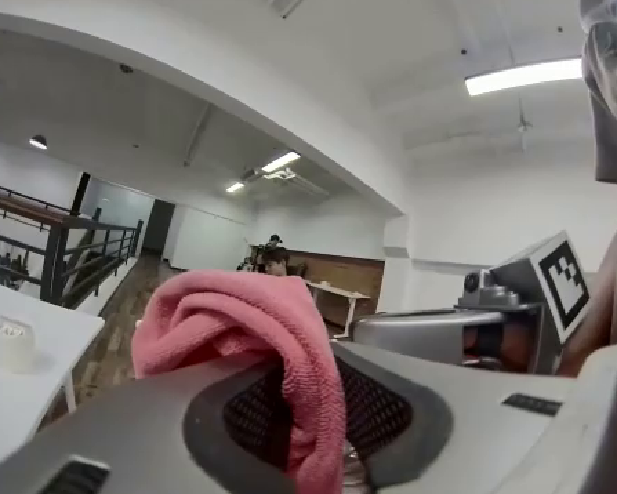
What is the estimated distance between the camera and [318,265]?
445.0 cm

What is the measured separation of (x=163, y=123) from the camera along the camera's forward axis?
140.03 inches

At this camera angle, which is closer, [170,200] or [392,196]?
[392,196]

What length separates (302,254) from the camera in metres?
4.858

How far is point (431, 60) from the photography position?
1.491 metres

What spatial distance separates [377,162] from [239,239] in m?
4.817

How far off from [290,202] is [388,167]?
3352 mm

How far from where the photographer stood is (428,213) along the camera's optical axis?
8.906ft

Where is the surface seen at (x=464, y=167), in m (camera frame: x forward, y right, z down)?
(2.375, 2.199, -1.096)

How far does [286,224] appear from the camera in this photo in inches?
214.06

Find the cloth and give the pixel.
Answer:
(250, 323)

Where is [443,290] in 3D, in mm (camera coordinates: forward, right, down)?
(2495, 1830, 610)

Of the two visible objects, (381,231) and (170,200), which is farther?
(170,200)

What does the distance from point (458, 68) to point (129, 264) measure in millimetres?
6769

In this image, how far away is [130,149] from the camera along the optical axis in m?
4.212

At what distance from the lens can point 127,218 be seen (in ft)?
16.610

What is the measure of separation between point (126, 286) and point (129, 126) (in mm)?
3854

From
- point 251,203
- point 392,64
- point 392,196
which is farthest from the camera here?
point 251,203
